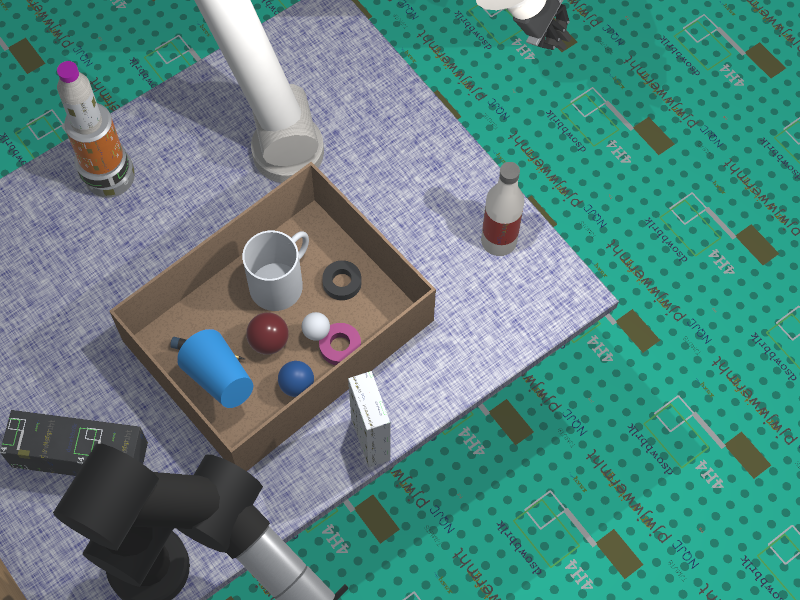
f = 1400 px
is the camera less than 5 m away from the box at (x=64, y=441)
Yes or no?
=> yes
What depth does the camera see the spot at (x=9, y=265) at in m? Digits only.
=> 2.3
For this image, determine the depth of the spot at (x=797, y=244). Answer in m. Digits only.
=> 3.1
